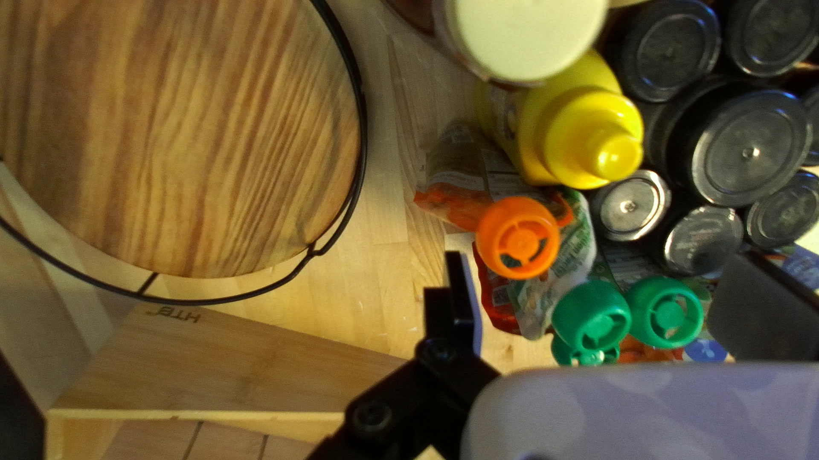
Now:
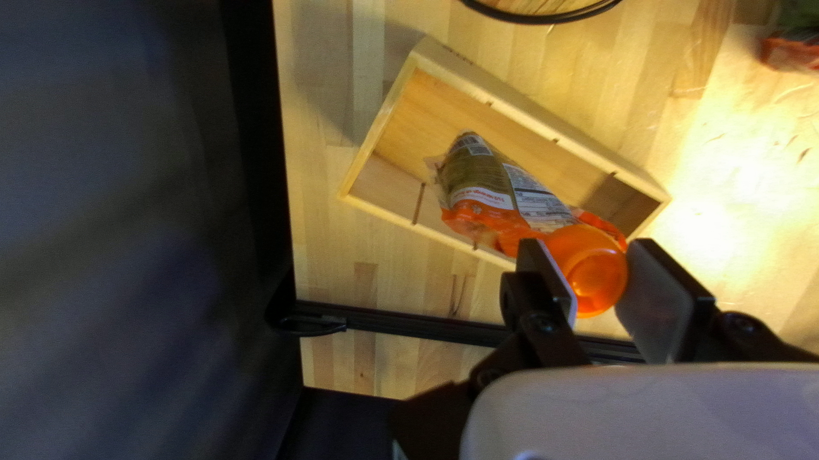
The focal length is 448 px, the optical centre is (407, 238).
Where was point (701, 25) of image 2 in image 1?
[418, 240]
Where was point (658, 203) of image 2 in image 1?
hidden
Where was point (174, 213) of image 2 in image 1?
out of view
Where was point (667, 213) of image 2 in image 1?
hidden
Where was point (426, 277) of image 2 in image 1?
out of view
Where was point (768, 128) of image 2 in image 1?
hidden
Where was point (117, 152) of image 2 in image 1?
out of view
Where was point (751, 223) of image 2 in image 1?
hidden
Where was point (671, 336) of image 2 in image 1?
on the gripper
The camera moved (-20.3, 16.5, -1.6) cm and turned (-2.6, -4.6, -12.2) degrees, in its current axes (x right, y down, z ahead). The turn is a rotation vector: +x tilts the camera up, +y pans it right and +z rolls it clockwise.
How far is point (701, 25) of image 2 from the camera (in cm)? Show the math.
Match in image 1: (418, 240)
Lens distortion: small
Without the rotation = (418, 240) rotated by (2.6, 4.6, 12.2) degrees = (455, 226)
Shift in x = 455 - 701 = -246 px
Pixels from centre = 455 - 407 = 48 px
Depth = (focal length × move right - pixels from centre × move ahead) / shift = (448 × (-20.3) - 48 × (-1.6)) / (-246) = (-9094.4 - (-76.8)) / (-246) = -9017.6 / (-246) = 36.7 cm
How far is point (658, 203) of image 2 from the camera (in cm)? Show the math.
Match in image 1: hidden, so can't triangulate
Depth ≈ 38.9 cm
